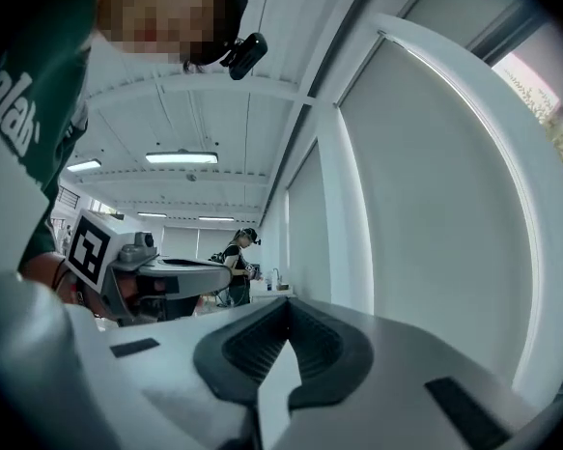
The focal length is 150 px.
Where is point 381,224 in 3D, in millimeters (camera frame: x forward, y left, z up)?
(686, -540, 1)

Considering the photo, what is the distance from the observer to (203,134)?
1.639m

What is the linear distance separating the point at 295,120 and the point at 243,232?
1324 mm

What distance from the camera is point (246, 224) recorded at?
4152 mm

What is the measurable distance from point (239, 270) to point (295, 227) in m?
0.954

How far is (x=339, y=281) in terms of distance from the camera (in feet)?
2.608

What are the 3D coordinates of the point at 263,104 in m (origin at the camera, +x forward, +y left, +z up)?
(1.308, 0.216, 1.295)

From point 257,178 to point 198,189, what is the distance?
1.401 metres

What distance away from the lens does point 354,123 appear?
85.8cm

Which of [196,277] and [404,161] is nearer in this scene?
[196,277]

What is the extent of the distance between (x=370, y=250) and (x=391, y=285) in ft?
0.761

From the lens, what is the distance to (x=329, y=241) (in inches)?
36.76

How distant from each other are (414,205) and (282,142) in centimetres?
160.8

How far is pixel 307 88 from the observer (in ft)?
3.279

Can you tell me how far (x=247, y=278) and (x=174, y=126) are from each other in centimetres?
206.7

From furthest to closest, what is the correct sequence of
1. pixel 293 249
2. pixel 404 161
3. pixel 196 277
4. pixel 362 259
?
pixel 293 249 → pixel 362 259 → pixel 404 161 → pixel 196 277

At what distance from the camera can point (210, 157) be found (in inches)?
67.01

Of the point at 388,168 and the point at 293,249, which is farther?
the point at 293,249

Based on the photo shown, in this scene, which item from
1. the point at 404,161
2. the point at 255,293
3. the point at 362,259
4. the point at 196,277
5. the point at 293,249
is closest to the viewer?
the point at 196,277

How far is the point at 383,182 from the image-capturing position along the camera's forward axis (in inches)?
26.19

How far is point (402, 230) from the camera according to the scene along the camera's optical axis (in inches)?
22.02

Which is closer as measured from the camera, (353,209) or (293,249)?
(353,209)

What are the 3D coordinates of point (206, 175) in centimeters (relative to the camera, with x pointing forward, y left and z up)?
(240.1, 135.5, 88.2)
